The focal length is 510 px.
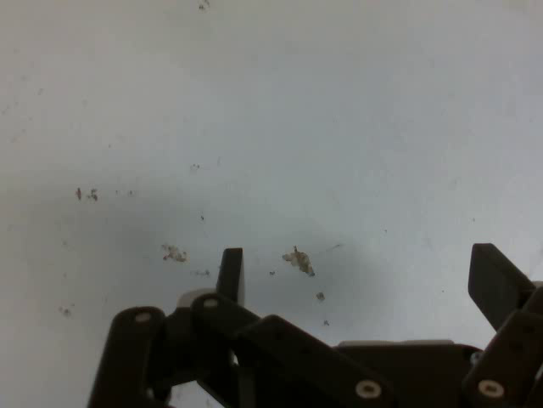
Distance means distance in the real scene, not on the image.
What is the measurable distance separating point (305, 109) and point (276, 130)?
2.1 centimetres

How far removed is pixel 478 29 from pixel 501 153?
0.07 m

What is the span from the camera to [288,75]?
0.972 feet

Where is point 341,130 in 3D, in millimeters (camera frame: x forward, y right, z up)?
(291, 39, 41)

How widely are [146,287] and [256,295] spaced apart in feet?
0.20

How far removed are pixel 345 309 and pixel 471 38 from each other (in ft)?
0.55

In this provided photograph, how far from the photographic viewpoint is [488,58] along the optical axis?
0.954 ft

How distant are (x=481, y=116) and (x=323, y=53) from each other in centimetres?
9.5

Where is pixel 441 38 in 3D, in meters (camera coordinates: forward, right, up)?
(0.294, 0.096, 0.093)

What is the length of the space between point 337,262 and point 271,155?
2.78 inches

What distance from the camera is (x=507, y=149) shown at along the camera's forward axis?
0.934 ft

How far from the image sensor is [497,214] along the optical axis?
281 millimetres

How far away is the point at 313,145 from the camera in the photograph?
291 mm

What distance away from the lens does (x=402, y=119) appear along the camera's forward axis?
0.29 metres

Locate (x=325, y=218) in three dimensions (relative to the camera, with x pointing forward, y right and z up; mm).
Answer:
(286, 30, -9)

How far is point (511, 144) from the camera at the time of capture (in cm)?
28.5

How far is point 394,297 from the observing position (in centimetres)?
27.9

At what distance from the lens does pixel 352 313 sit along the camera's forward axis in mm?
279
